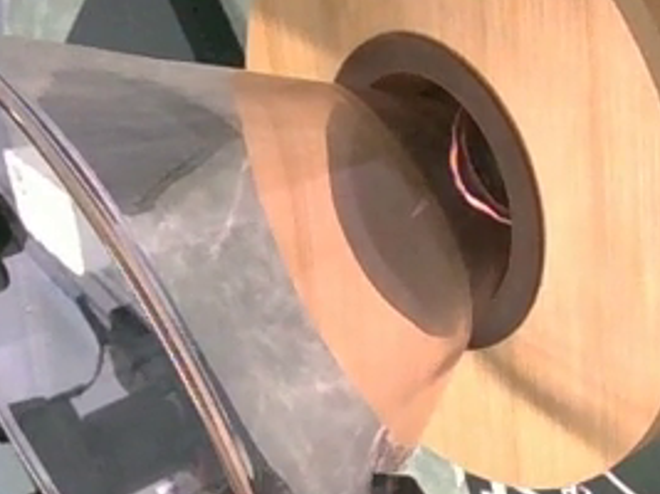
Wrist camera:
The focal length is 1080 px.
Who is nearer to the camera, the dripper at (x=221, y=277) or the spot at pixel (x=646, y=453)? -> Going with the dripper at (x=221, y=277).
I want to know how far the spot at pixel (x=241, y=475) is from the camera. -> 12.6 centimeters.
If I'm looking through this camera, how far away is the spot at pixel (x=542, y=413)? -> Its depth is about 19.2 centimeters.
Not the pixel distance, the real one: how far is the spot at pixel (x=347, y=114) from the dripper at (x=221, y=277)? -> Approximately 6.3 centimeters.
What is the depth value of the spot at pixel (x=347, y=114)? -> It's roughly 19.0 centimeters from the lens.
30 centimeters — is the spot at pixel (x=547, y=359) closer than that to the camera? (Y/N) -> Y
